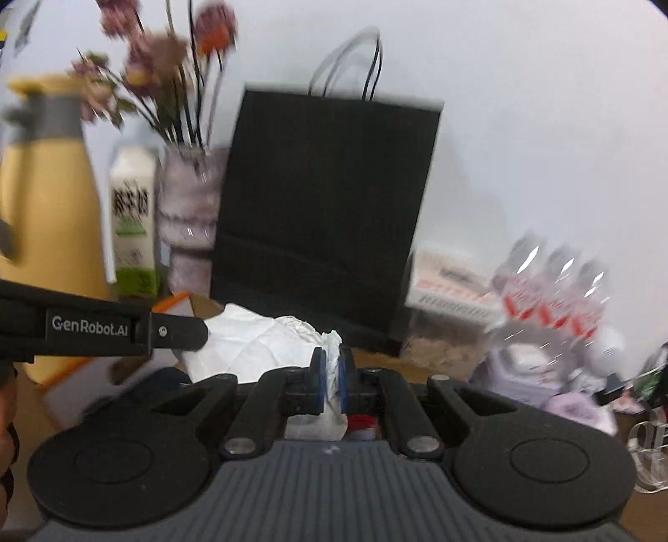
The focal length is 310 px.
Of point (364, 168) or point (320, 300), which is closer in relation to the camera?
point (364, 168)

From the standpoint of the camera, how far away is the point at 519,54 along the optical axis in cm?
28.7

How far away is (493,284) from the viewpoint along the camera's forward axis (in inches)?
15.75

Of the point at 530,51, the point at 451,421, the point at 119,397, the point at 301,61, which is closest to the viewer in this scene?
the point at 451,421

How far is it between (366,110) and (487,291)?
23.6 cm

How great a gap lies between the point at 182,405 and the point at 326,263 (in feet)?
0.97

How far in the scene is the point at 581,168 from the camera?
1.033 ft

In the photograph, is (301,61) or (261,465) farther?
(301,61)

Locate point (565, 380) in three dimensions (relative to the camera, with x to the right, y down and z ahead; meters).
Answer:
(0.369, 0.158, 0.380)

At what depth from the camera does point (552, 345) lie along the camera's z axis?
0.36 metres

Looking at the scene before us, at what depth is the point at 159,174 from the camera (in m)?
0.38

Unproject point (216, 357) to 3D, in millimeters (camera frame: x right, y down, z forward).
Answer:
(-67, 43, 166)

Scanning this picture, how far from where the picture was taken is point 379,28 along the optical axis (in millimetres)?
334

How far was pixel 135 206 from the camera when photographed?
378 mm

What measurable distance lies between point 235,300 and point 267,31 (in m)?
0.43

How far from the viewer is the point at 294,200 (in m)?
0.35

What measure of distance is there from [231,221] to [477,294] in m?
0.31

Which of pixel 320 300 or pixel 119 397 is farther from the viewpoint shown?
pixel 320 300

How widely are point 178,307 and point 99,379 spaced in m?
0.13

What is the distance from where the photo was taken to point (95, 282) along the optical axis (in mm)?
248

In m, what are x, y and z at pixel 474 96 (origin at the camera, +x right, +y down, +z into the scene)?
(0.187, -0.248, 0.335)

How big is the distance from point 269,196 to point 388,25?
0.31 metres

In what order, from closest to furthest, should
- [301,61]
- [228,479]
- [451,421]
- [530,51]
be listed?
[228,479] < [451,421] < [530,51] < [301,61]
